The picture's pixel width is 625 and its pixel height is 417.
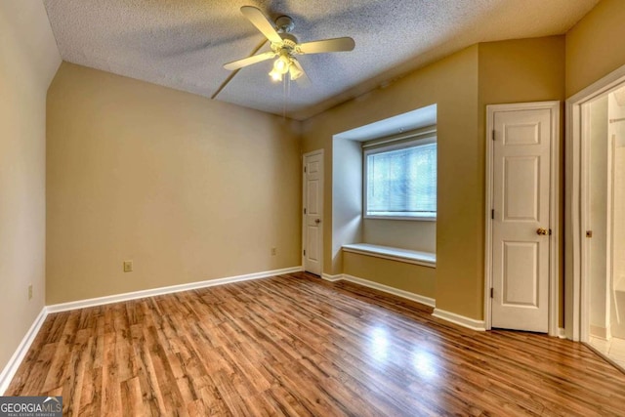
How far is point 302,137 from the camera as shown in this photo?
16.1ft

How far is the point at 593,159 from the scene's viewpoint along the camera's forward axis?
2.36 meters

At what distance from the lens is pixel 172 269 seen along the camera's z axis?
3.64 metres

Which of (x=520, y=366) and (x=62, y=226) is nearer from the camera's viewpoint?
(x=520, y=366)

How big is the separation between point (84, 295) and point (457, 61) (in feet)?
15.2

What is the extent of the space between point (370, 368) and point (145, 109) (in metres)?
3.74

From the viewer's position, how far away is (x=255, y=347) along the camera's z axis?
225cm

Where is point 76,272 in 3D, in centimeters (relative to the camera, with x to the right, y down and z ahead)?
(-259, 71, 302)

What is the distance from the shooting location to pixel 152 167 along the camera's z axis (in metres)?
3.48

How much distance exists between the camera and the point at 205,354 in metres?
2.14

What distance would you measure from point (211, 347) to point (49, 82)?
312 centimetres

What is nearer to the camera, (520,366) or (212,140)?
(520,366)

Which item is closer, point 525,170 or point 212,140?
point 525,170

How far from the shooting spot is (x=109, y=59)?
2.87 m

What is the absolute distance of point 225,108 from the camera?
4039 millimetres

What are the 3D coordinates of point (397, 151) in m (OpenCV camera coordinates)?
(1.30, -0.86, 4.17)

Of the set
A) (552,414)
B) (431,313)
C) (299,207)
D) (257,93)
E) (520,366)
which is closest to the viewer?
(552,414)

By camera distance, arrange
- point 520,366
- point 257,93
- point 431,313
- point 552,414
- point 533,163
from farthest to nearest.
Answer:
1. point 257,93
2. point 431,313
3. point 533,163
4. point 520,366
5. point 552,414

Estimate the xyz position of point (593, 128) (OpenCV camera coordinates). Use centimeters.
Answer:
(243, -69, 238)

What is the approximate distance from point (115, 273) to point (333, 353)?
9.01 ft

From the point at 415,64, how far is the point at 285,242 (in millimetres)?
3170

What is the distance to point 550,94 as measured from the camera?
242cm

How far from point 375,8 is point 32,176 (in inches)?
127
